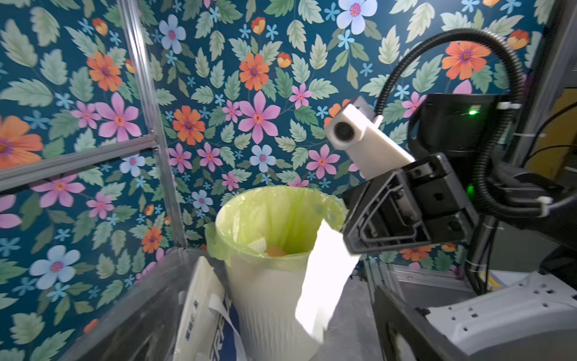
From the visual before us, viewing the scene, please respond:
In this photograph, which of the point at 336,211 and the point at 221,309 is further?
the point at 336,211

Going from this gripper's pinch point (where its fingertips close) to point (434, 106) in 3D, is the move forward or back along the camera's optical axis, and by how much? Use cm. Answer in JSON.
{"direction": "forward", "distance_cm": 10.8}

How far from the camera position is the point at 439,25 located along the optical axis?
45.4 centimetres

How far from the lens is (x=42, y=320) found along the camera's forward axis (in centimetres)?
43.4

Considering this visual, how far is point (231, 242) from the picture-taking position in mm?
336

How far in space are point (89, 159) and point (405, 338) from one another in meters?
0.67

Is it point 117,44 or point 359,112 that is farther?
point 117,44

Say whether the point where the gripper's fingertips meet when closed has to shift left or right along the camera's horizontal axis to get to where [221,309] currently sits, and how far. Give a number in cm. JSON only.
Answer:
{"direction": "left", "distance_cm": 9.7}

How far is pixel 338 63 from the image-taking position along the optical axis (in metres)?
0.52

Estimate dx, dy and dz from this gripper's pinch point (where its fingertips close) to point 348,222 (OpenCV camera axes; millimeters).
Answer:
(59, -18, 75)

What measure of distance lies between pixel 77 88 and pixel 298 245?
2.123 feet

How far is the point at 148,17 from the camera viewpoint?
587 mm

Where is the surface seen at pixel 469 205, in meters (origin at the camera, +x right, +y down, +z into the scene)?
(0.160, 0.019, 0.169)

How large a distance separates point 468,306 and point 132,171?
843mm

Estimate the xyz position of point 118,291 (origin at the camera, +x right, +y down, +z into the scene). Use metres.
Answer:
(-0.473, 0.303, 0.596)

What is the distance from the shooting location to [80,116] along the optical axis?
0.49 metres

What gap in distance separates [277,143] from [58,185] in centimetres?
53.3

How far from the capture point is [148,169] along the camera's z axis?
67.9 cm

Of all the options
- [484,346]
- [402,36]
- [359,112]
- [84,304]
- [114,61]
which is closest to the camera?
[359,112]

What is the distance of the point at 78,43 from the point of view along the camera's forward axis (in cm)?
47.9

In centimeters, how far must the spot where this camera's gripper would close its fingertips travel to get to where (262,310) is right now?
31.3

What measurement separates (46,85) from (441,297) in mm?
1103

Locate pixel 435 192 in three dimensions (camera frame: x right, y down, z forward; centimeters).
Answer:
(13.3, 0.8, 17.1)

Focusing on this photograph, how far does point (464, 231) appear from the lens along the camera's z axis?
159 mm

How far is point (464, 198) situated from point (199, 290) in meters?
0.34

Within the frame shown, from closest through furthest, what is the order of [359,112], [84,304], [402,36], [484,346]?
[359,112]
[484,346]
[402,36]
[84,304]

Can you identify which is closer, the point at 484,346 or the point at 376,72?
the point at 484,346
